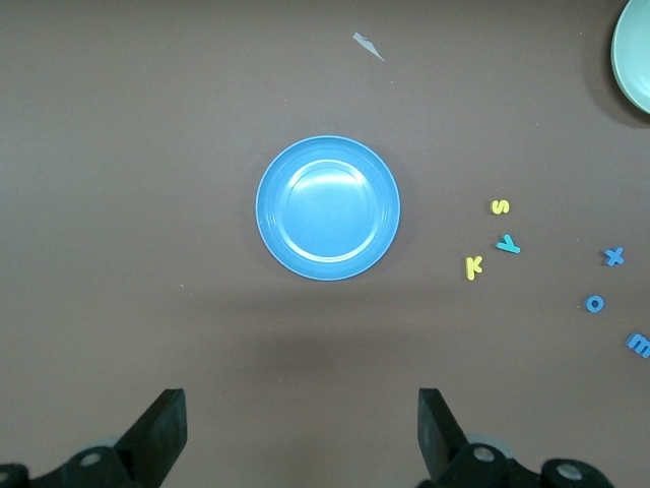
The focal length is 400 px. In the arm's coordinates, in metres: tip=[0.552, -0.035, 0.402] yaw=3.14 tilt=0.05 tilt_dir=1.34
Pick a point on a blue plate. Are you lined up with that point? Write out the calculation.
Blue plate: at (328, 195)
Where the gripper would land: (324, 255)
Error right in the image: about 0.008 m
Error up in the image: about 0.083 m
Image right, in the arm's axes = (cos(yaw), sin(yaw)) = (cos(3.14), sin(3.14)) = (-1.000, 0.002)
Image up, in the arm's axes = (-sin(yaw), cos(yaw)) = (-0.002, -1.000)
Move = error right * image right + error up * image up = 0.008 * (-1.000, 0.002) + 0.083 * (-0.002, -1.000) = (-0.008, -0.083) m
Target = tip + move = (0.552, -0.035) + (-0.008, -0.083) = (0.544, -0.118) m
Length of the move = sqrt((-0.008)^2 + (-0.083)^2) = 0.083 m
Lined up (within 0.02 m)? 0.083 >= 0.02, so no
